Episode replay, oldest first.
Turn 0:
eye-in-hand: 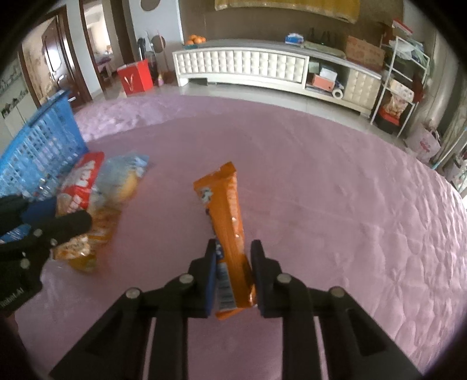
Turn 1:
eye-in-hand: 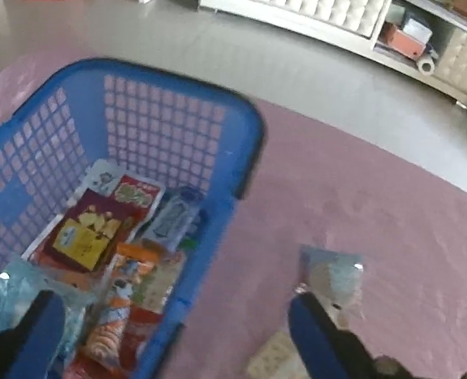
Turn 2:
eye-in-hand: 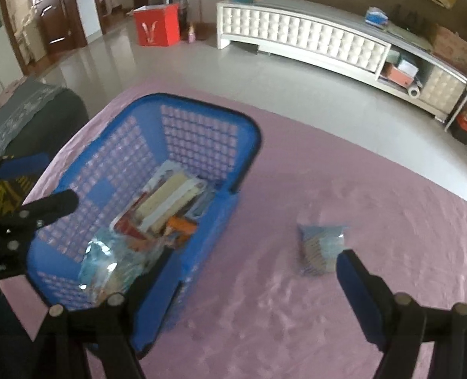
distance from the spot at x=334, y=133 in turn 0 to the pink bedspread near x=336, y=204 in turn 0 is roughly 12.9 centimeters
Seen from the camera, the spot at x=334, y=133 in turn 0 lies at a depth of 22.0 centimeters.
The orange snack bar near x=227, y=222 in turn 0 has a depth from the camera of 11.3 centimeters.
